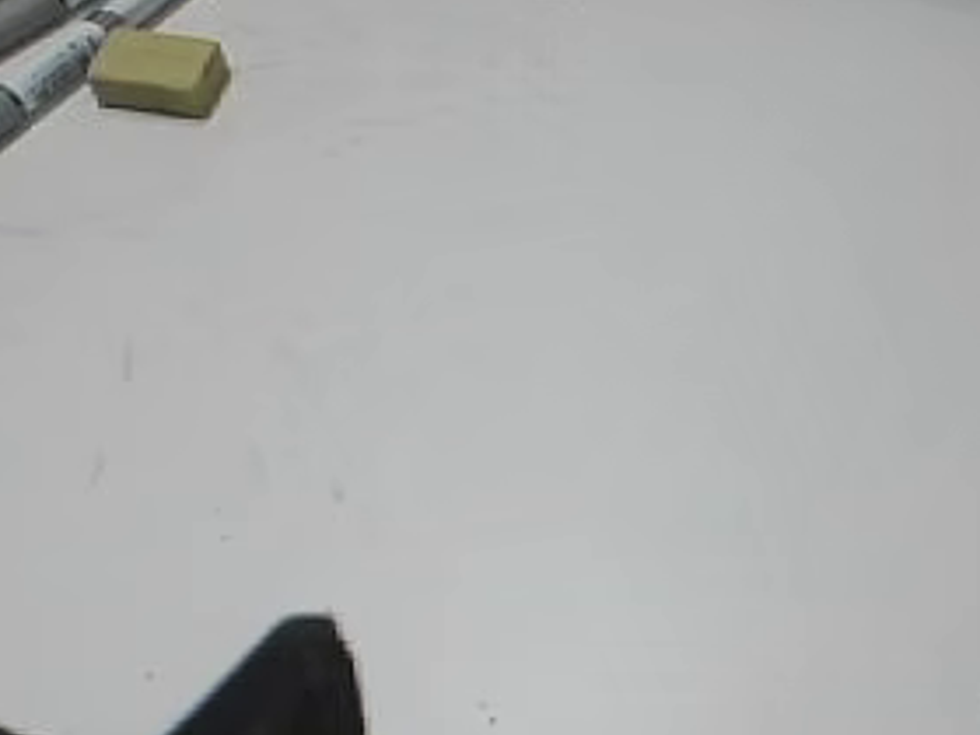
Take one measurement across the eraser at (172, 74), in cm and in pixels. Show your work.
Actual size ≈ 3.6 cm
Endpoints: (96, 64), (228, 82)
Size in pixels = √((228 − 96)² + (82 − 64)²) = 133 px
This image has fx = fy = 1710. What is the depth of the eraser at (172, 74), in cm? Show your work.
Depth = focal length × actual size ÷ size in pixels = 1710 × 3.6 ÷ 133 = 46.3 cm
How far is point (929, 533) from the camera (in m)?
0.396
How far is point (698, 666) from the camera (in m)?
0.378
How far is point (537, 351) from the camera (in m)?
0.433
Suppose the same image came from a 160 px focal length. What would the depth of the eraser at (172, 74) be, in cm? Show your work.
Depth = focal length × actual size ÷ size in pixels = 160 × 3.6 ÷ 133 = 4.3 cm
